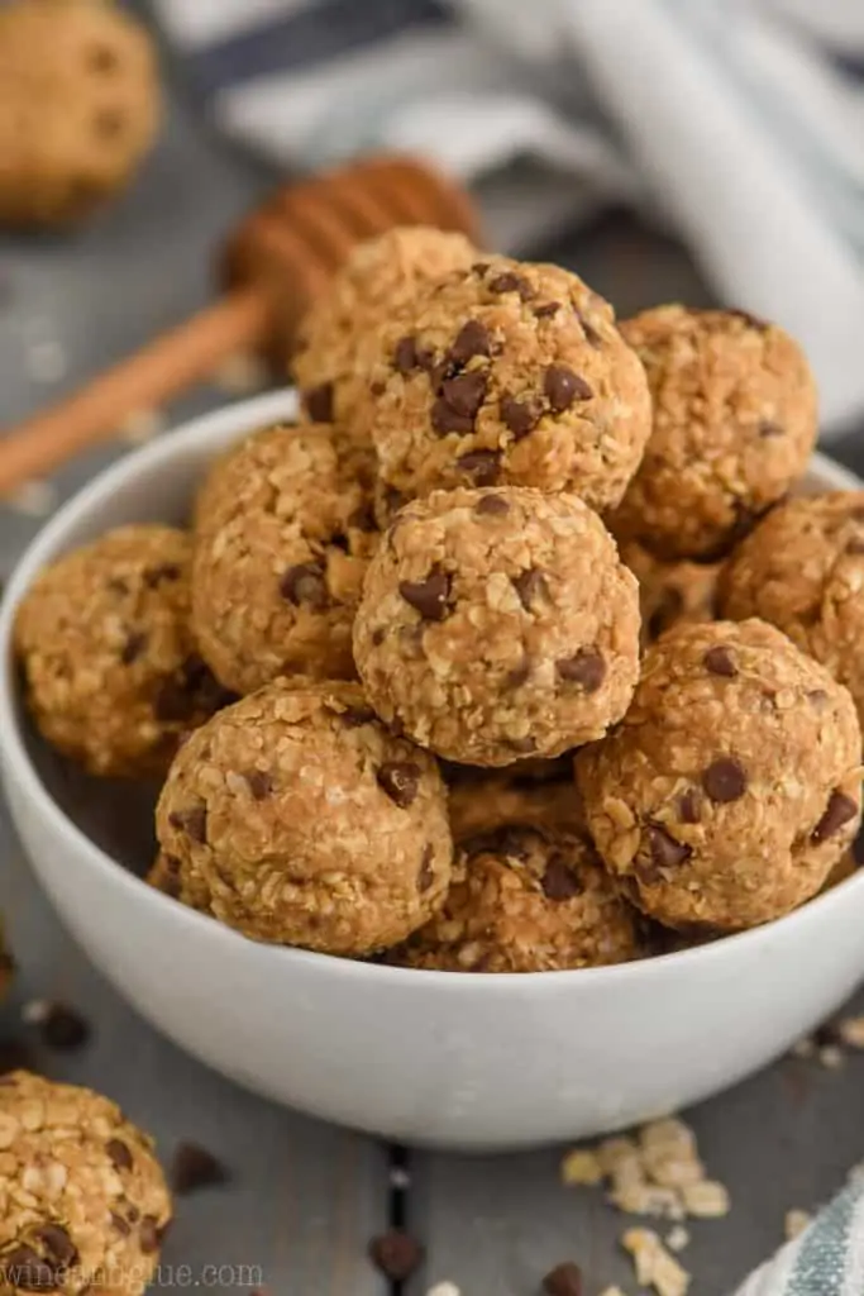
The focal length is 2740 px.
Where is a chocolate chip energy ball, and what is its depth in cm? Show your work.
Position in the image: (308, 822)
Edges: (177, 760), (444, 886)
Apparent size = sqrt((444 - 177)^2 + (886 - 760)^2) = 295 px
Real size: about 3.7 cm
Distance from the camera = focal length * real size / apparent size = 2740 * 3.7 / 295 = 34.4 cm
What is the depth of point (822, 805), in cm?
34.8
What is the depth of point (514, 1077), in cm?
35.8
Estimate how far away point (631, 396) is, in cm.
35.6
